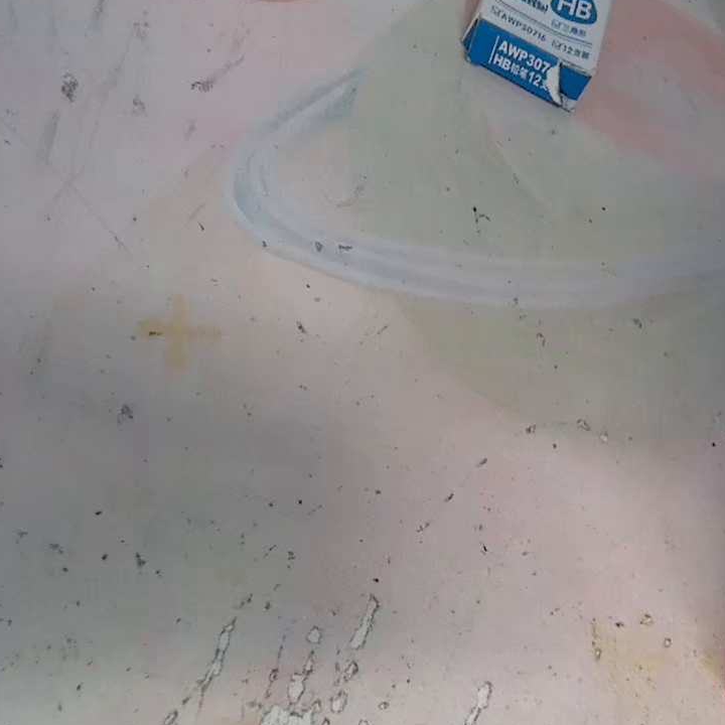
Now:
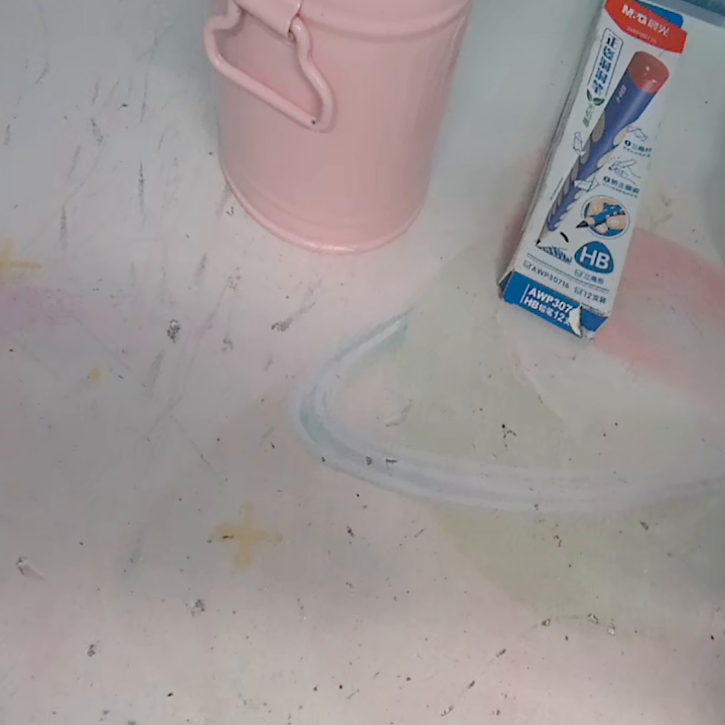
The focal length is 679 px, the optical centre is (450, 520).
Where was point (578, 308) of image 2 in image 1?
[557, 66]
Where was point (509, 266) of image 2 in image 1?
[474, 14]
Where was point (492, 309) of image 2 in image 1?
[456, 73]
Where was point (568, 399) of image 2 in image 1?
[548, 181]
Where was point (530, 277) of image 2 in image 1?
[500, 27]
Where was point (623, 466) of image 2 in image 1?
[613, 258]
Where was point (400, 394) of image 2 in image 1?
[352, 171]
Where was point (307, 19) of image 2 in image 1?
out of view
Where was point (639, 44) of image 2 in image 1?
out of view
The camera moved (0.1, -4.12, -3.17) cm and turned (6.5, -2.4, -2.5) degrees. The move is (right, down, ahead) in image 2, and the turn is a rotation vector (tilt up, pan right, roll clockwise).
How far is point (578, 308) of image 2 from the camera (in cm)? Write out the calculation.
Match in image 1: (557, 66)
Lens distortion: small, but non-square pixels can throw off triangulation
Depth: about 30.9 cm
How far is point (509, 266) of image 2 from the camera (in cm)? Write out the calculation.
Match in image 1: (474, 14)
Lens distortion: small, but non-square pixels can throw off triangulation
Depth: about 31.0 cm
